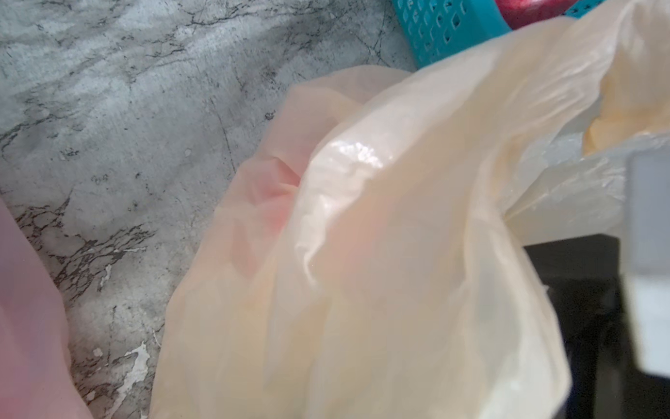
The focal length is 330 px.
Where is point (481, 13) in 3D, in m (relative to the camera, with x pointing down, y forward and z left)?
(-0.085, 0.159, -0.067)

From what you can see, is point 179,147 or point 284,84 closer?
point 179,147

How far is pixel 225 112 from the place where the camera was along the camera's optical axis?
22.1 centimetres

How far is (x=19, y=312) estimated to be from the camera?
131 mm

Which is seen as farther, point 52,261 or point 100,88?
point 100,88

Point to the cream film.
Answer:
[382,269]

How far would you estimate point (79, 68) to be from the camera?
20.1 cm

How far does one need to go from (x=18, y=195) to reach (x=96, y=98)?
0.074 metres

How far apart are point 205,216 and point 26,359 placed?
110 millimetres

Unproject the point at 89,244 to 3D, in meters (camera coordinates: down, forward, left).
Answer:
(0.021, 0.189, 0.154)

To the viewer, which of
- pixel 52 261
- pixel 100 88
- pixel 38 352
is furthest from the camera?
pixel 100 88

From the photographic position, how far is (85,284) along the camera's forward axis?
18.5 cm

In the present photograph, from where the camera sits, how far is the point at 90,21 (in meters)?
0.207

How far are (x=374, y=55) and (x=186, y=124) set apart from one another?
0.489 ft

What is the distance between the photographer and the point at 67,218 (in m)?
0.188

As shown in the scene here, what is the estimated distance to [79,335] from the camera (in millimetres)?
181

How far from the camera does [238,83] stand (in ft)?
0.744

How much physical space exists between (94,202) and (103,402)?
114 millimetres
